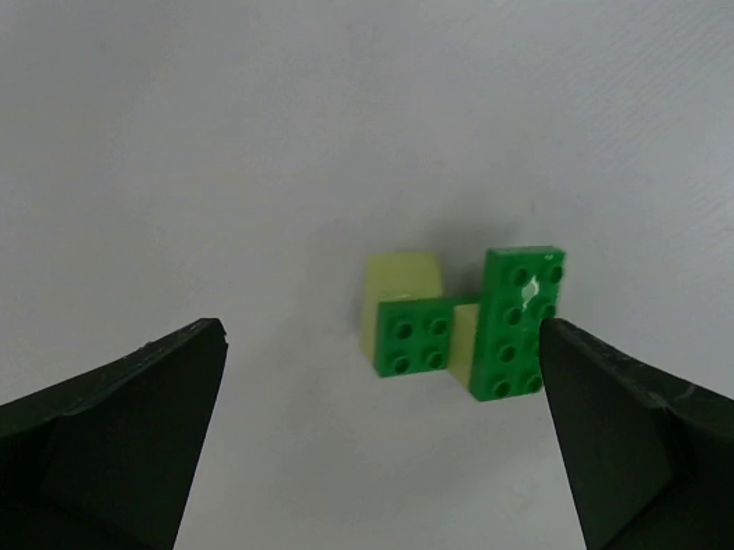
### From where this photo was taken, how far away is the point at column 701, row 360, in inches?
9.5

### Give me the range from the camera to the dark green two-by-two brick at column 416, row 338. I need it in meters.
0.231

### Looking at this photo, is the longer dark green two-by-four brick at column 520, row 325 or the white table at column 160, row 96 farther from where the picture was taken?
white table

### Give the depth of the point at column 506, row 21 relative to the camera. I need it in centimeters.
21.6

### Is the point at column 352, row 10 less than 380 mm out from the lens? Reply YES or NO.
YES.

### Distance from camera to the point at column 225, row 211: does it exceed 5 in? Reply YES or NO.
YES.

